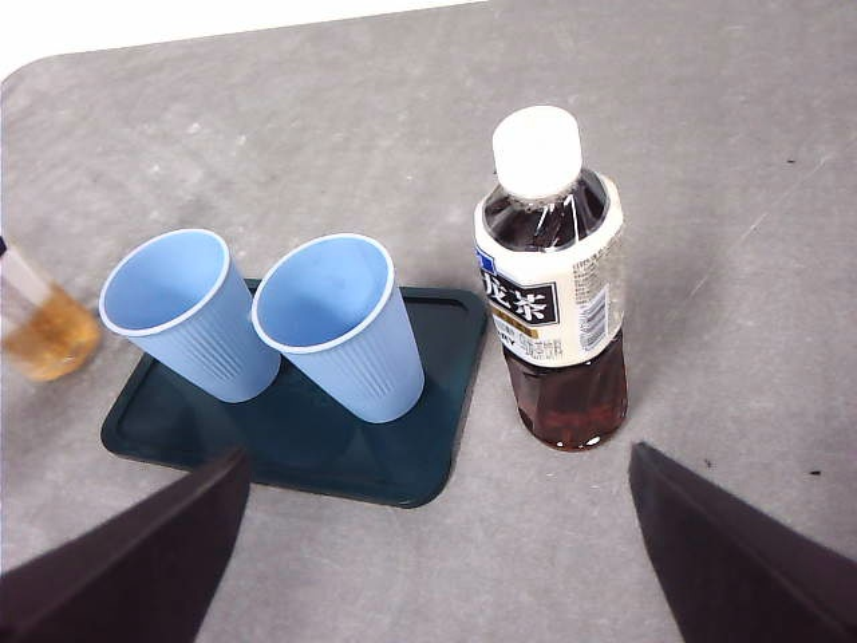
Taking x as the pixel column, increasing rightward, which object would argmin over x return: the bottle seen at x=549, y=224 or the blue cup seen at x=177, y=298?
(A) the blue cup
(B) the bottle
(A)

If I want to set a napkin beside the bottle seen at x=549, y=224 on the side away from the blue cup, which side of the bottle seen at x=549, y=224 is that in the image, left or right?
(A) left
(B) right
(B)

Does the bottle seen at x=549, y=224 fall short of being as close to the camera as the blue cup?
(A) no
(B) yes
(A)

